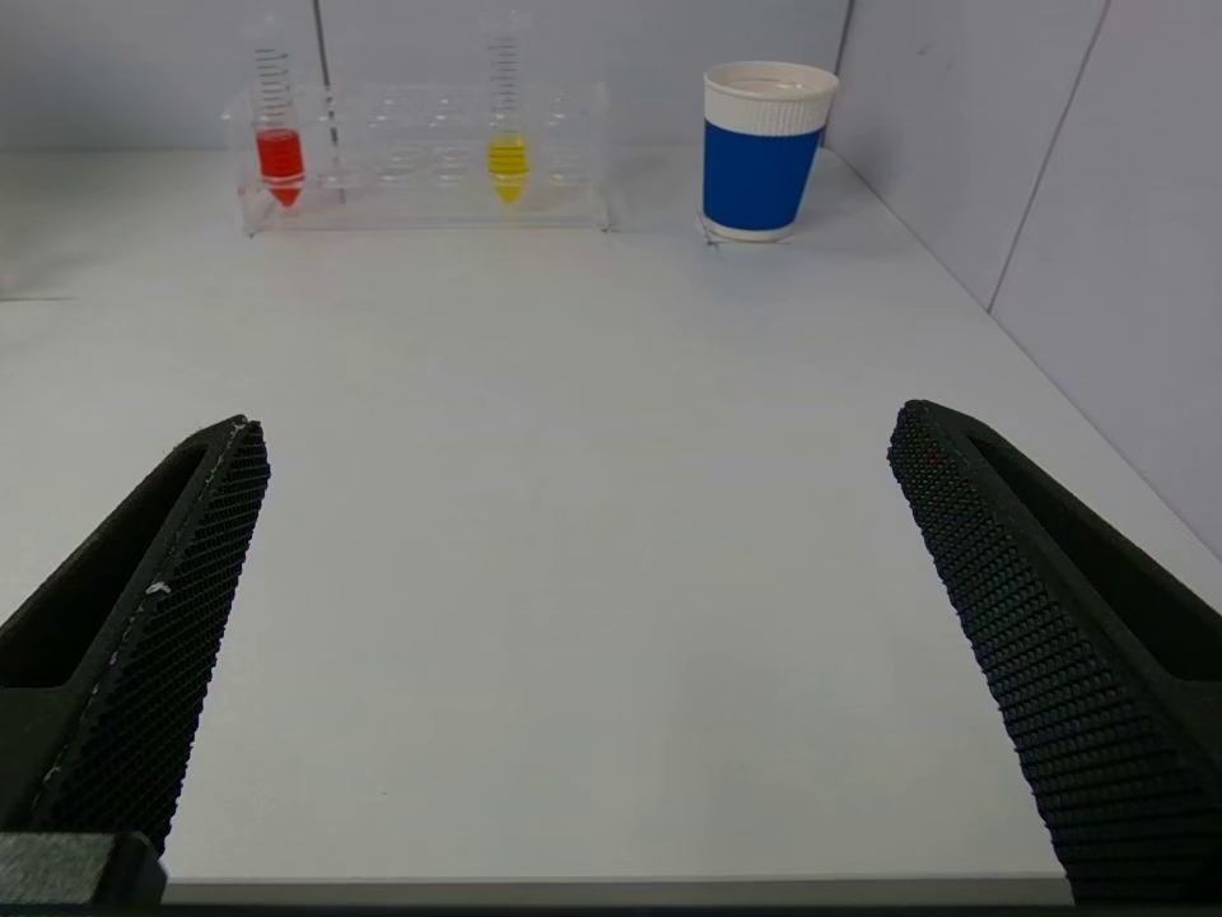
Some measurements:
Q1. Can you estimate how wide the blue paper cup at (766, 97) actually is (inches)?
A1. Probably around 2.5 in.

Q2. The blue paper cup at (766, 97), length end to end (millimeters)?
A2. That's around 111 mm.

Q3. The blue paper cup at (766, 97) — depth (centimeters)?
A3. I'd say 45.4 cm.

